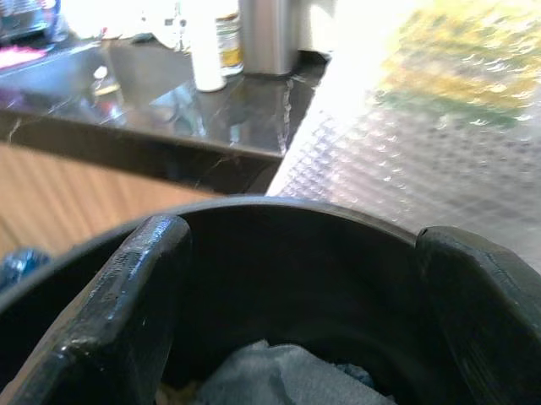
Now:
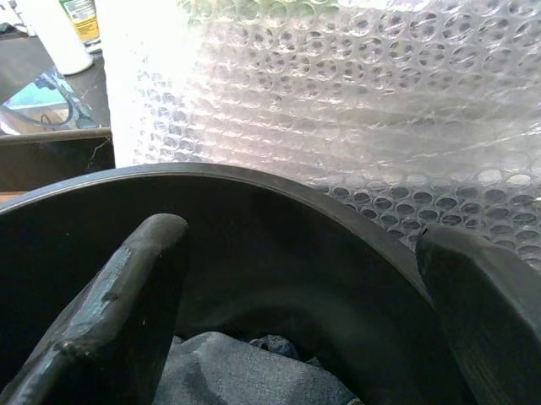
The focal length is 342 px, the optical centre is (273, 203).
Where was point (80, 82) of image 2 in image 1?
[214, 100]
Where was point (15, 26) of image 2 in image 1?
[160, 38]
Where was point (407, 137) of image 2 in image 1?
out of view
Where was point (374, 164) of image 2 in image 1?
hidden
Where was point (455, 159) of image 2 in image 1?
out of view
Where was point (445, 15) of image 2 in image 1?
out of view
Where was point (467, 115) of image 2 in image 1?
out of view
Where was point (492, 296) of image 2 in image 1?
on the gripper
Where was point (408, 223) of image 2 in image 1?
hidden
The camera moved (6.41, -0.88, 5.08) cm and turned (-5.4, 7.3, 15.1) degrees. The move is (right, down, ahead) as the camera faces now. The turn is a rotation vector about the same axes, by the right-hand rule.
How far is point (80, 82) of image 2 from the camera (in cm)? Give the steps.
Same point in image 1: (214, 100)
Lens distortion: small
Corrected for the turn = (214, 100) rotated by (5.4, -7.3, -15.1) degrees = (134, 86)
Disparity in x = 134 - 80 = 54 px
Pixels from centre = 134 - 273 = -139 px
Depth = (focal length * move right - pixels from centre * move ahead) / disparity = (342 * 6.41 - (-139) * 5.08) / 54 = (2192.22 - (-706.12)) / 54 = 2898.34 / 54 = 53.7 cm
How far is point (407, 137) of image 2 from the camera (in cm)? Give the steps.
Same point in image 1: out of view, so can't triangulate
Depth by eye ≈ 14.8 cm
